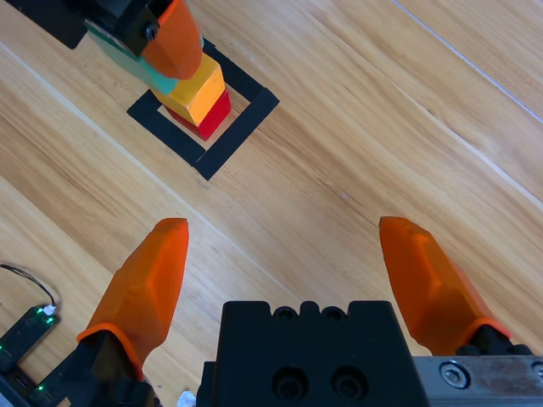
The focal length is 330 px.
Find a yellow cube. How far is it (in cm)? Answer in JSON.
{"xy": [193, 97], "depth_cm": 23.3}
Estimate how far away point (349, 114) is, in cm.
31.8
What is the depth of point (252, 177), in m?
0.309
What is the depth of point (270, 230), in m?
0.305
